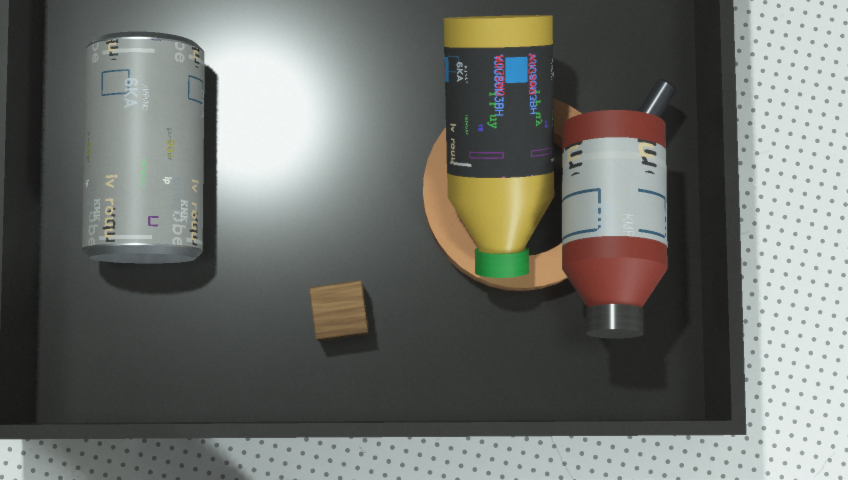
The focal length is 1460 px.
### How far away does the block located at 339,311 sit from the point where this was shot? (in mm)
about 813 mm

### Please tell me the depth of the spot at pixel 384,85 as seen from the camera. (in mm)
about 857 mm

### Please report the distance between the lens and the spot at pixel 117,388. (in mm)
about 837 mm

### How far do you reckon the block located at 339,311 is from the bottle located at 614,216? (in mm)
about 167 mm

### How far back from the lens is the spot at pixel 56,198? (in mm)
about 849 mm

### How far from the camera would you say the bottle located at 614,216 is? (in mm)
about 749 mm

